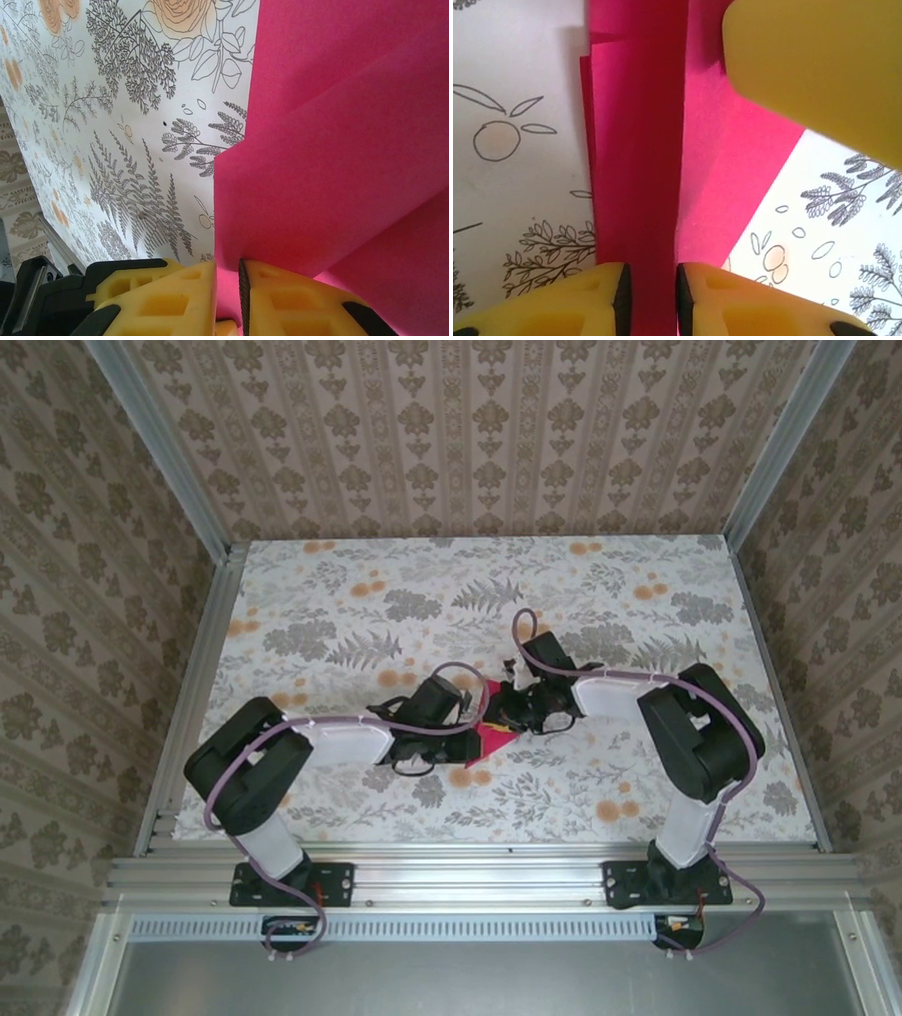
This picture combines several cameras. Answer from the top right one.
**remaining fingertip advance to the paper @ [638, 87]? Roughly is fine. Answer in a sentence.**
The paper @ [638, 87] lies ahead of the gripper tips, along the gripper axis, by 2 centimetres.

